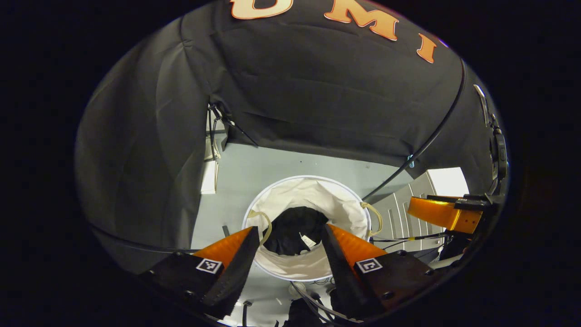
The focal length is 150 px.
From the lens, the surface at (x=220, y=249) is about 8 cm away.
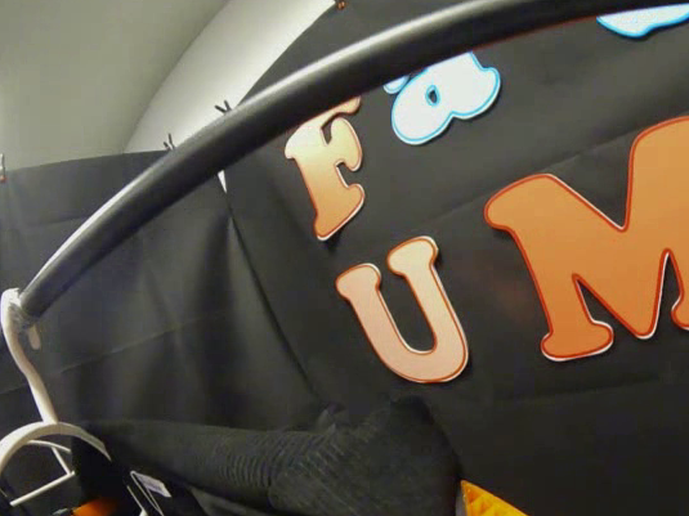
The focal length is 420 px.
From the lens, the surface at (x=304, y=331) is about 116 cm away.
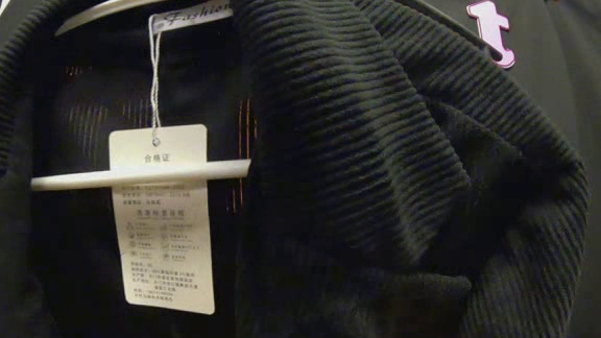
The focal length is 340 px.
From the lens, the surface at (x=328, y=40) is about 11 cm away.
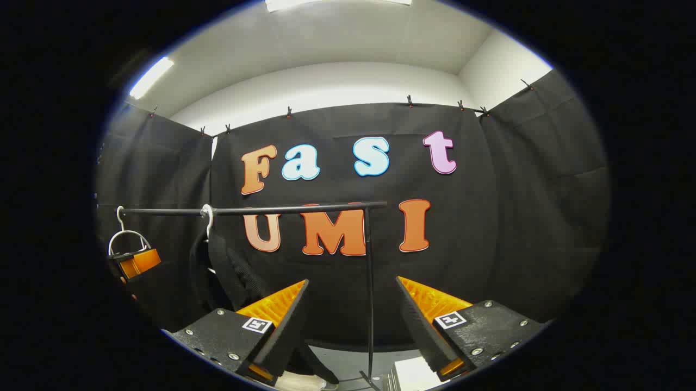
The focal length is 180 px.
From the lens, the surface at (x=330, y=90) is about 118 cm away.
